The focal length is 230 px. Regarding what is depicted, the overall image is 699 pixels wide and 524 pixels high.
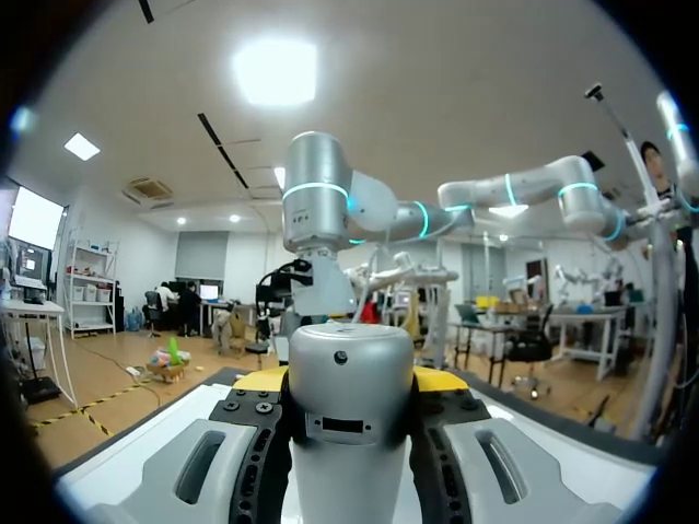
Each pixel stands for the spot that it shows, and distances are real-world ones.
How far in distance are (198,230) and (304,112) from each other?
3985 mm

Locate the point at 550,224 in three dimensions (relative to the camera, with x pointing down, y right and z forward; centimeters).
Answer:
(-86.6, 439.3, 361.0)

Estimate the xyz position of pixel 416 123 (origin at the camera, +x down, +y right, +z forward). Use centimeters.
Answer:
(-139.4, 65.5, 194.9)

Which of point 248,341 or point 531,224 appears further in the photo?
point 531,224

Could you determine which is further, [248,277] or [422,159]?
[248,277]

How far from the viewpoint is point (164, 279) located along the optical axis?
3.90 metres

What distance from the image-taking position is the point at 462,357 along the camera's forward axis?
2756 millimetres

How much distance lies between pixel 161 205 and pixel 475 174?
5.45m

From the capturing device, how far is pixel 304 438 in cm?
6.7

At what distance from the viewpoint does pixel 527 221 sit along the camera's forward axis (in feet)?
12.17

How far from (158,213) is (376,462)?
5.36m

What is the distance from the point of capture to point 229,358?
2870 mm

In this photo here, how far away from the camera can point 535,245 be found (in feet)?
14.54

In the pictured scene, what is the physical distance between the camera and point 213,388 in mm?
370

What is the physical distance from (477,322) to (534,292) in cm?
358.0

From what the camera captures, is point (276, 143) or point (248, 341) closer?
point (276, 143)

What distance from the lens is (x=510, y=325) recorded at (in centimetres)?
165.4
